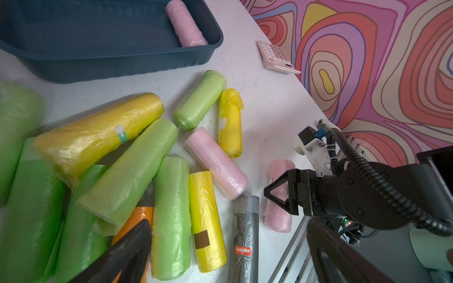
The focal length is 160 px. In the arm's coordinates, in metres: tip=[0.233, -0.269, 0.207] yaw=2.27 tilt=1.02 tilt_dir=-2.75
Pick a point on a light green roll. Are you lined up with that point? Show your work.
Light green roll: pixel (111, 201)
Going straight down, the gripper lands at: (179, 227)
Gap right in the picture ≈ -0.082 m
Gap up in the picture ≈ 0.024 m
Picture right, in the arm's axes = (cos(yaw), sin(yaw)) = (cos(2.27), sin(2.27)) = (-0.644, 0.765)
Picture up, in the arm's axes = (-sin(yaw), cos(yaw)) = (-0.765, -0.644)
Move = gap right × picture right + gap up × picture up = -0.082 × (-0.644, 0.765) + 0.024 × (-0.765, -0.644) = (0.034, -0.078) m
Goal = tip + move = (0.233, -0.269) + (0.034, -0.078) = (0.267, -0.347) m
Length of the move = √(0.034² + (-0.078)²) = 0.085 m
Lined up (within 0.02 m)? 0.085 ≥ 0.02, so no
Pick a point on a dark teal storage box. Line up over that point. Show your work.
Dark teal storage box: pixel (74, 40)
Going straight down, the gripper lands at: (179, 227)
Gap right in the picture ≈ -0.217 m
Gap up in the picture ≈ 0.279 m
Picture right, in the arm's axes = (cos(yaw), sin(yaw)) = (cos(2.27), sin(2.27)) = (-0.644, 0.765)
Picture up, in the arm's axes = (-sin(yaw), cos(yaw)) = (-0.765, -0.644)
Move = gap right × picture right + gap up × picture up = -0.217 × (-0.644, 0.765) + 0.279 × (-0.765, -0.644) = (-0.074, -0.346) m
Goal = tip + move = (0.233, -0.269) + (-0.074, -0.346) = (0.159, -0.615) m
Length of the move = √((-0.074)² + (-0.346)²) = 0.354 m
Lined up already (within 0.02 m)? 0.354 ≥ 0.02, so no
